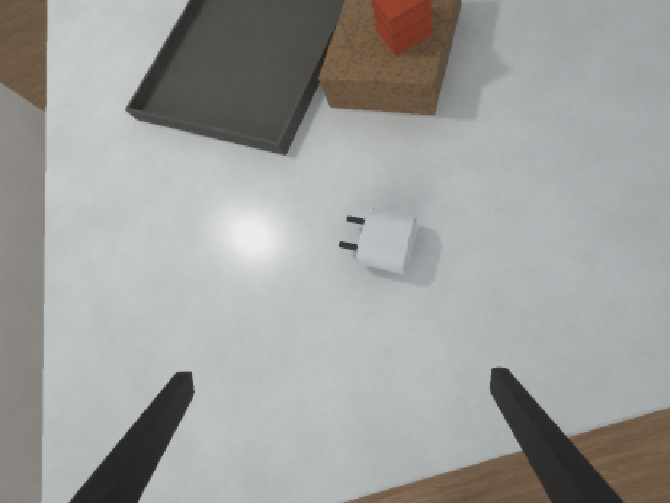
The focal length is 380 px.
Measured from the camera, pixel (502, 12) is 29.3 cm away.
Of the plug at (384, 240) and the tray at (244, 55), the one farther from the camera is the tray.
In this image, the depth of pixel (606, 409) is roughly 20.0 cm.
